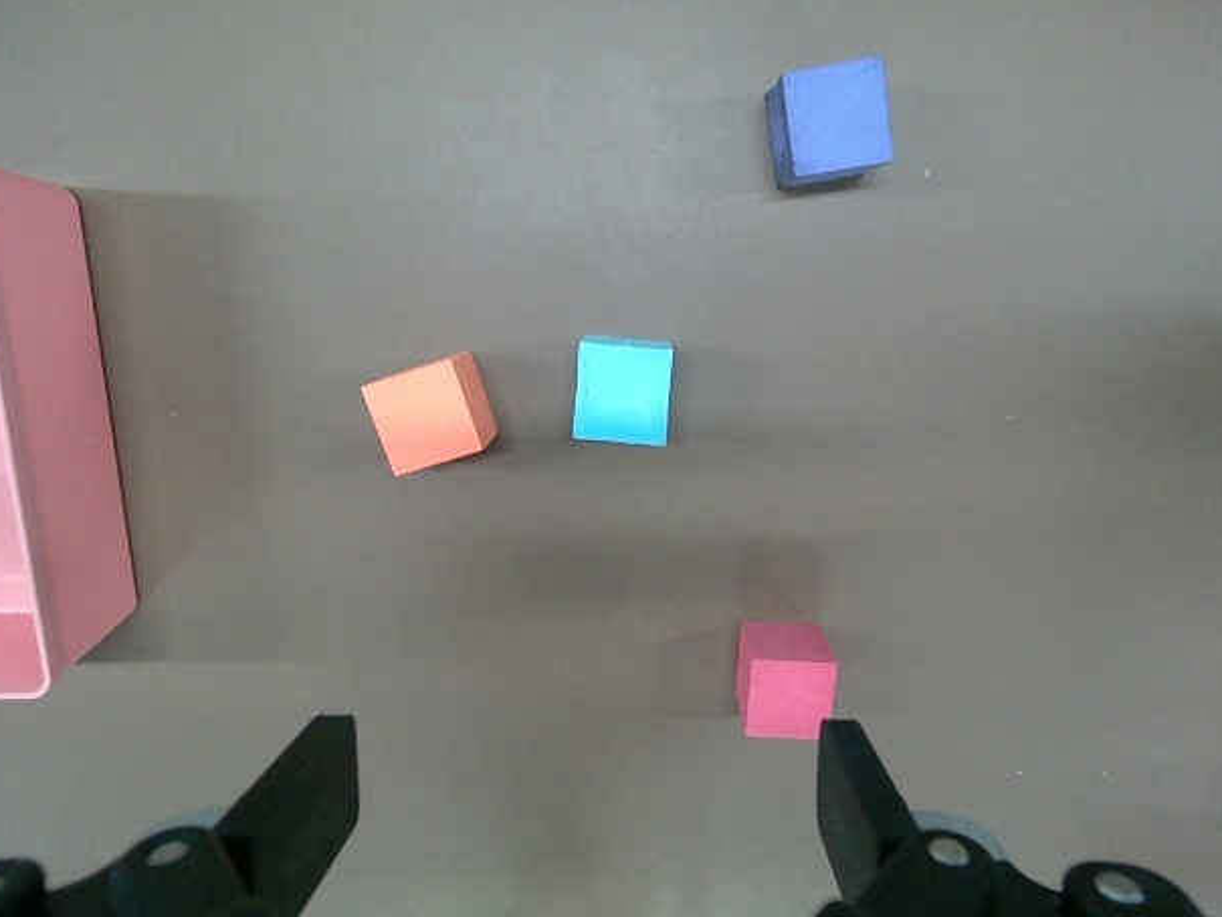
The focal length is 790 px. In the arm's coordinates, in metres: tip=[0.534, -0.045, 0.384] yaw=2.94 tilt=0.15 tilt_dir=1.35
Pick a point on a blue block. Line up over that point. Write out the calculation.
Blue block: at (829, 110)
Where the gripper would land: (625, 414)
Gap right in the image ≈ 0.121 m
Gap up in the image ≈ 0.176 m
Image right, in the arm's axes = (cos(yaw), sin(yaw)) = (cos(2.94), sin(2.94)) = (-0.980, 0.200)
Image up, in the arm's axes = (-sin(yaw), cos(yaw)) = (-0.200, -0.980)
Move = gap right × image right + gap up × image up = 0.121 × (-0.980, 0.200) + 0.176 × (-0.200, -0.980) = (-0.154, -0.148) m
Goal = tip + move = (0.534, -0.045) + (-0.154, -0.148) = (0.380, -0.193) m
Length of the move = √((-0.154)² + (-0.148)²) = 0.214 m
Lined up already (within 0.02 m)? 0.214 ≥ 0.02, so no
